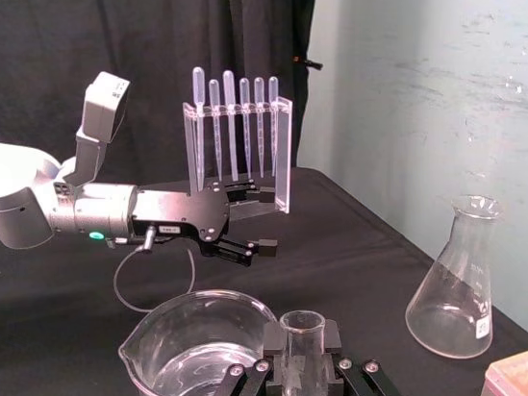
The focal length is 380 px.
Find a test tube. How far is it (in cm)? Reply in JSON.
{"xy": [303, 349], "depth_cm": 15.0}
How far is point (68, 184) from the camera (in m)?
0.349
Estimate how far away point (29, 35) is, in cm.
103.7
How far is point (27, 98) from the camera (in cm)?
110.3
